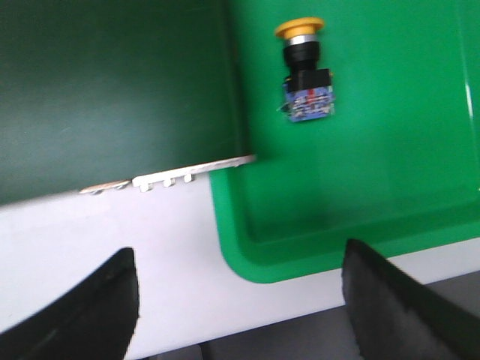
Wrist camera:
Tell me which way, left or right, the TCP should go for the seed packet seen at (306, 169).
no seed packet visible
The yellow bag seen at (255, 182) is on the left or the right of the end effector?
yellow bag not visible
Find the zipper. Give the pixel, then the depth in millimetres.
zipper not visible
